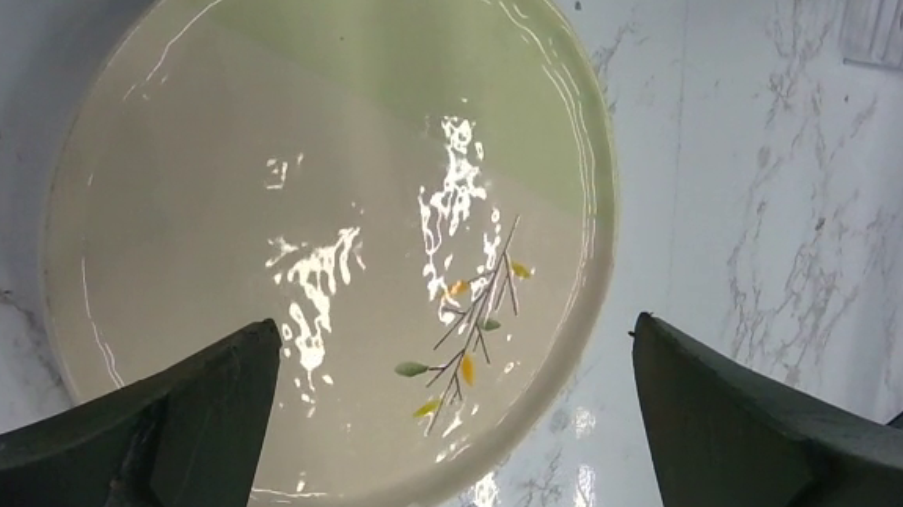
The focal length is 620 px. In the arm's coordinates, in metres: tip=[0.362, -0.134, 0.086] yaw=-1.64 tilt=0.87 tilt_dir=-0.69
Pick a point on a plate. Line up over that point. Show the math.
Plate: at (325, 207)
Spot straight below the gripper: (329, 272)
Error right in the image ~ 0.000 m
Error up in the image ~ 0.023 m
Image right, in the arm's axes = (cos(yaw), sin(yaw)) = (cos(-1.64), sin(-1.64)) = (-0.069, -0.998)
Image up, in the arm's axes = (-sin(yaw), cos(yaw)) = (0.998, -0.069)
Move = error right * image right + error up * image up = 0.000 * (-0.069, -0.998) + 0.023 * (0.998, -0.069) = (0.023, -0.002) m
Target = tip + move = (0.362, -0.134) + (0.023, -0.002) = (0.385, -0.136) m
Distance to move = sqrt(0.023**2 + (-0.002)**2) = 0.023 m
Lined up already (within 0.02 m)? 0.023 >= 0.02, so no
